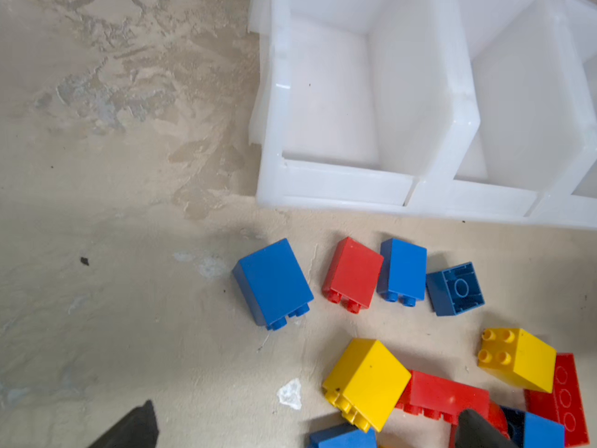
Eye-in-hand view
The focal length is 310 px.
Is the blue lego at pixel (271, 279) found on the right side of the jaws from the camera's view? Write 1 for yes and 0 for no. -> 0
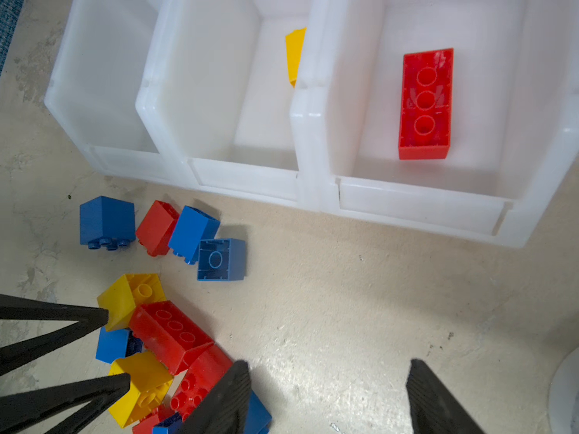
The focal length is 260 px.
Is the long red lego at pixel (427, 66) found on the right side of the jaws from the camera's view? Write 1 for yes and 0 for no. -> 1
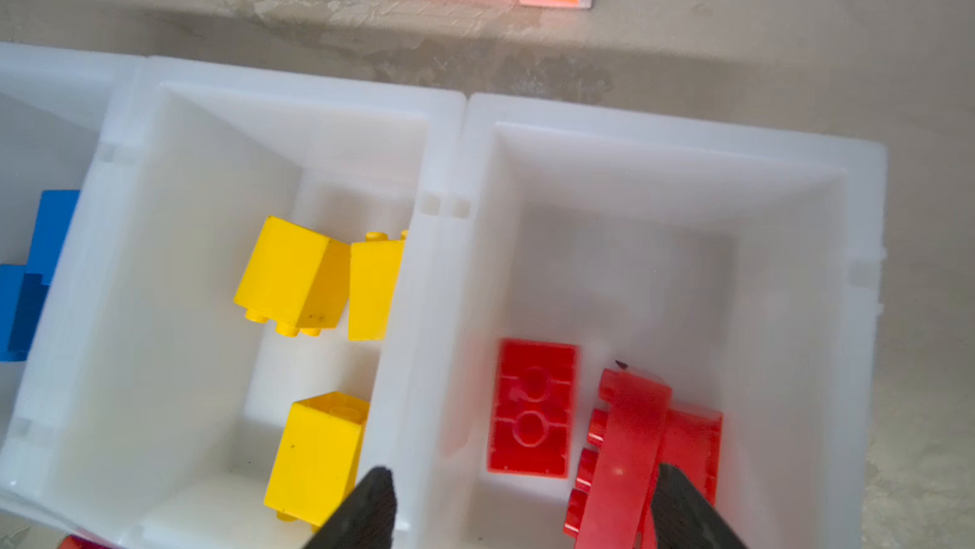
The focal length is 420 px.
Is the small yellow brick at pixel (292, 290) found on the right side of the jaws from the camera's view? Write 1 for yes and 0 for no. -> 0
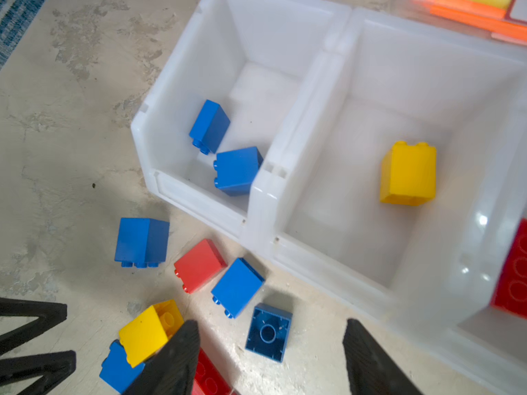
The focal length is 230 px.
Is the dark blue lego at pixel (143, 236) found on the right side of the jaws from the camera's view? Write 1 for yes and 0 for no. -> 0
